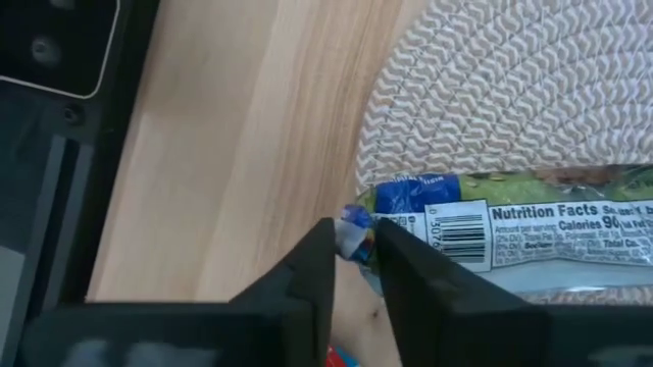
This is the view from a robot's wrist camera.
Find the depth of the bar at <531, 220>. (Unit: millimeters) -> 98
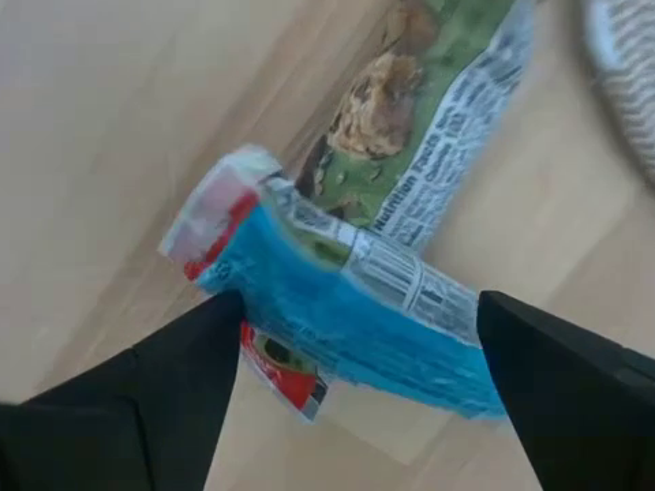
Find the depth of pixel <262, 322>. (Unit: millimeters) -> 99
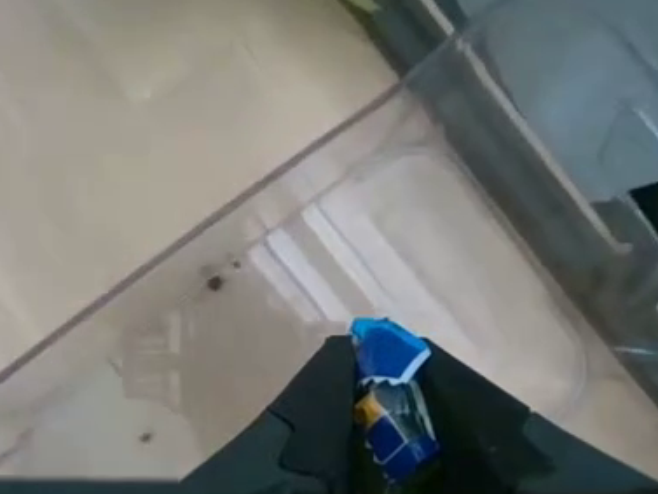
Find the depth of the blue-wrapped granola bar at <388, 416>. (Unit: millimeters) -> 82
